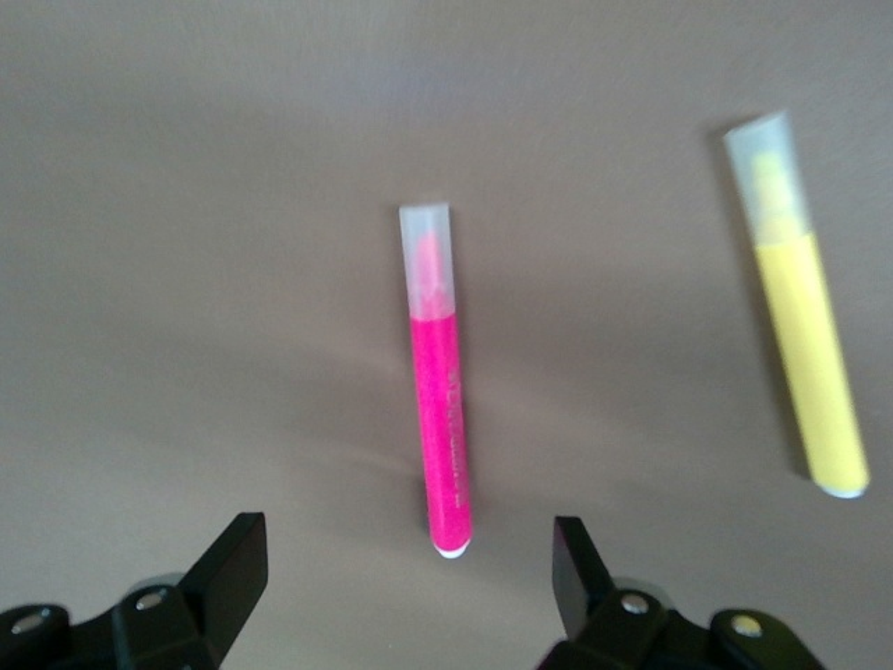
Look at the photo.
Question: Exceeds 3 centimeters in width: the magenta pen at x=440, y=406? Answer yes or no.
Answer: no

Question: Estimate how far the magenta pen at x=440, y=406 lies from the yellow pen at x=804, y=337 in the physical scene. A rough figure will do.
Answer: 12 centimeters

